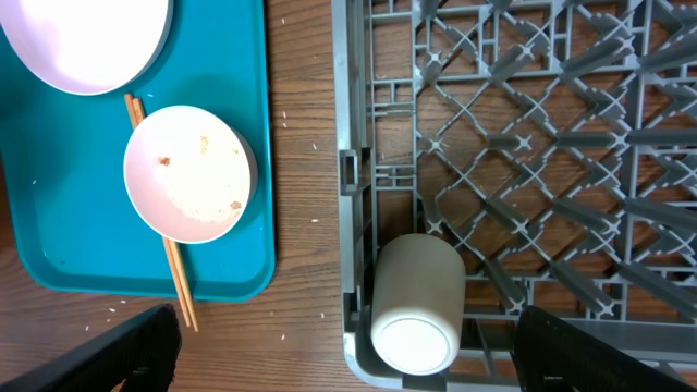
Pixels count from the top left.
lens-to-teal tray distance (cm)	39.2
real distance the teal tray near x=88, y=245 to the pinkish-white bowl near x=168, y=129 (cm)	18.7
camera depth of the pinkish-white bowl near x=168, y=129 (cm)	31.8
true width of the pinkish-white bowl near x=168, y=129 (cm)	11.6
